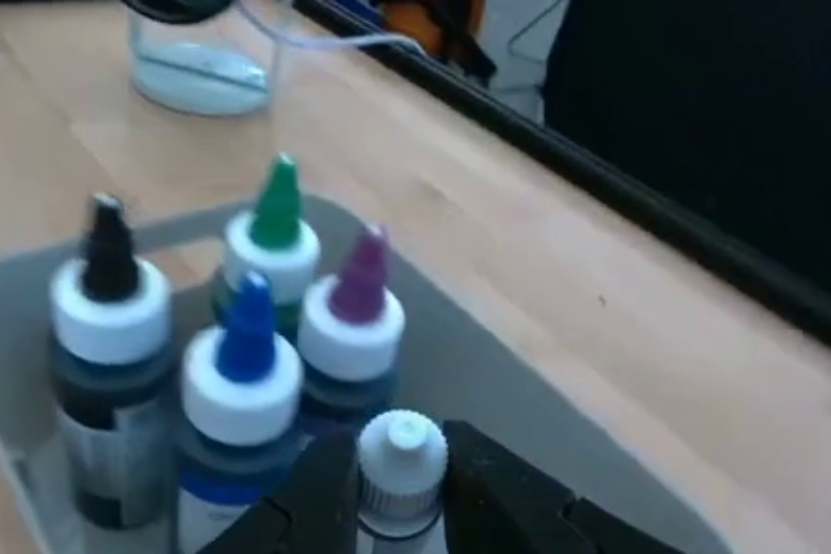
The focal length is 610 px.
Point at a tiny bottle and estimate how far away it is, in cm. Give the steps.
Pixel: (112, 291)
Edge pixels: (49, 361), (172, 361)
Size in pixels = 172 - 49 = 123 px
True size ≈ 3.1 cm
Distance from the camera = focal length × true size / size in pixels = 610 × 3.1 / 123 = 15.4 cm
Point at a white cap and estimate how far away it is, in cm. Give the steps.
Pixel: (112, 334)
Edge pixels: (51, 311), (170, 311)
Size in pixels = 170 - 51 = 119 px
True size ≈ 2.8 cm
Distance from the camera = focal length × true size / size in pixels = 610 × 2.8 / 119 = 14.4 cm
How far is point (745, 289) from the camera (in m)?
0.394
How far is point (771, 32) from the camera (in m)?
1.600
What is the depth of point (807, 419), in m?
0.316
